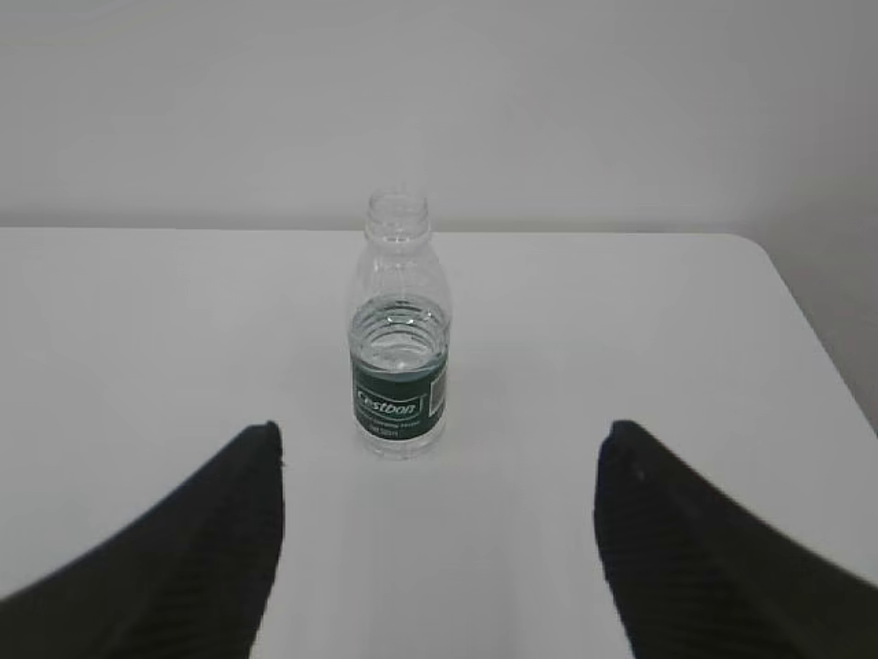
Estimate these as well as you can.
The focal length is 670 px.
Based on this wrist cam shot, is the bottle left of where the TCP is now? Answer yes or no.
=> yes
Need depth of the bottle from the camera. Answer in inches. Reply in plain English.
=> The depth is 14.5 inches.
